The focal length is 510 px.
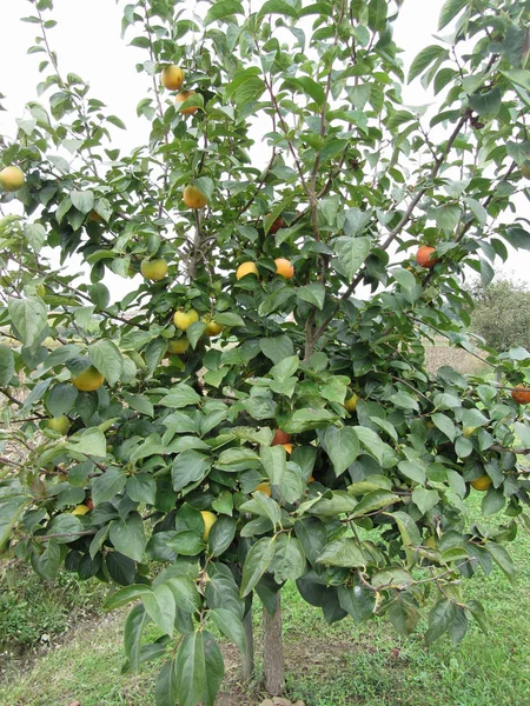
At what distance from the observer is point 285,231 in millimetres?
1264

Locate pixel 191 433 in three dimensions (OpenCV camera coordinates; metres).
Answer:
(-0.17, 0.19, 1.19)

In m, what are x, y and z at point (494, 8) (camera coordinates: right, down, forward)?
(0.44, -0.66, 0.97)

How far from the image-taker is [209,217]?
1.74 meters

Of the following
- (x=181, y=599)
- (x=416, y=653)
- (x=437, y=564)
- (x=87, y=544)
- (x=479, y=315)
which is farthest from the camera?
(x=479, y=315)

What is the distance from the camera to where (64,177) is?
4.69ft

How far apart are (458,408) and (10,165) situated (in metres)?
1.37

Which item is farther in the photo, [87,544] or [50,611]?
[50,611]

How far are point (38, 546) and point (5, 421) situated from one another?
29cm

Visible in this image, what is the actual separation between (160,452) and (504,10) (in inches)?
42.9

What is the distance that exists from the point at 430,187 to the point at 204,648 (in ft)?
3.44

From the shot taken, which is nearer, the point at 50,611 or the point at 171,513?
the point at 171,513

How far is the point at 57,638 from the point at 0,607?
1.24 ft

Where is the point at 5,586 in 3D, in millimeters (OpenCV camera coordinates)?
(-1580, 1423, 3092)

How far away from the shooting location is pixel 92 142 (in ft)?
5.05

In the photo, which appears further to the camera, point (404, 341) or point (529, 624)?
point (529, 624)

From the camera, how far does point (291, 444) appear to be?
1.21m

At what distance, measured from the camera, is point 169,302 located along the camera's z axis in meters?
1.40

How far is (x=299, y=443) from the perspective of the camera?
3.99 feet

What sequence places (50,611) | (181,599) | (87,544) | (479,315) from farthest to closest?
(479,315)
(50,611)
(87,544)
(181,599)

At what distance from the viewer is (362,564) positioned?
2.75ft

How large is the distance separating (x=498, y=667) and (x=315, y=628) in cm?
88

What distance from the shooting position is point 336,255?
122 centimetres
